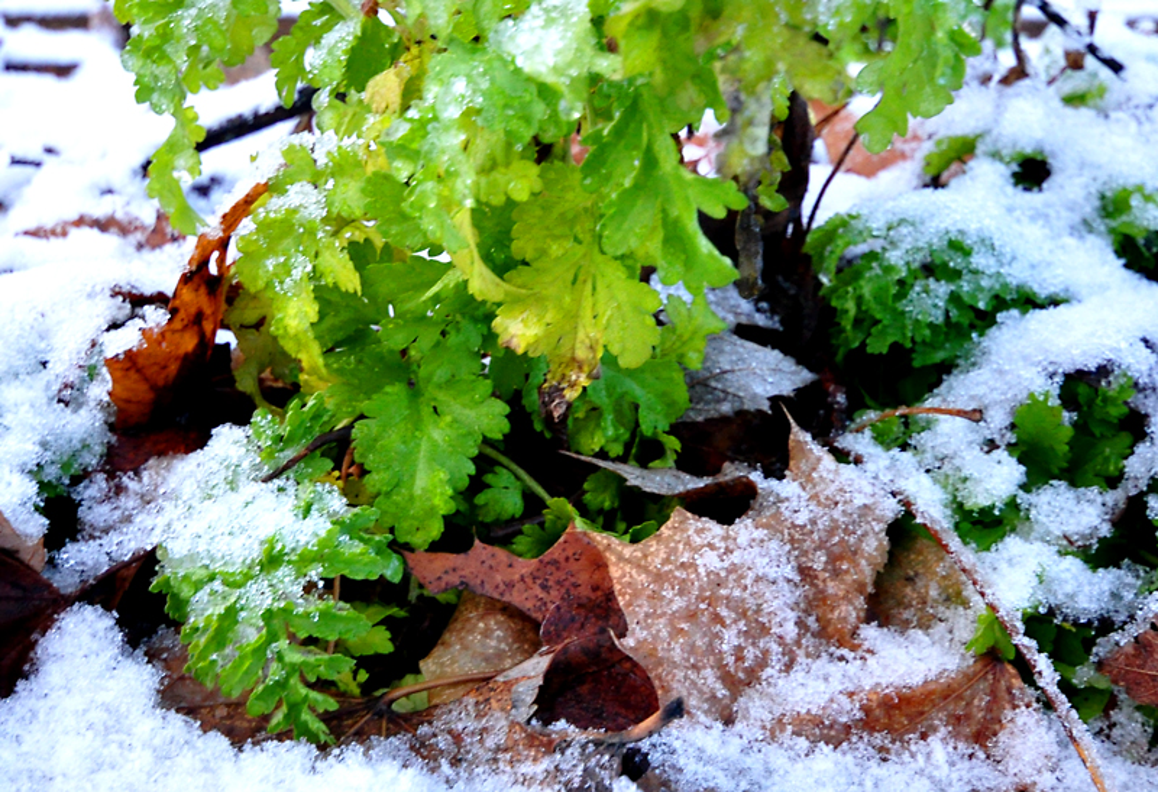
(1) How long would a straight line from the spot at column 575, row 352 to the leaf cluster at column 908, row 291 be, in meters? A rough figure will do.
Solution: Roughly 0.12m.
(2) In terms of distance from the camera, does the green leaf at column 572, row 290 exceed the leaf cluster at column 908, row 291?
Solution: no
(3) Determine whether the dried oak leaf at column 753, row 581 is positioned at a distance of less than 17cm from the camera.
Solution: no
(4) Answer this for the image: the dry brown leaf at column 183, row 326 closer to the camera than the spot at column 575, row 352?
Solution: no
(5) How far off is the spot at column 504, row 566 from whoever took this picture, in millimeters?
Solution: Roughly 264mm from the viewpoint.
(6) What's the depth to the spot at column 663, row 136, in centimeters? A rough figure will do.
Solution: About 22cm.
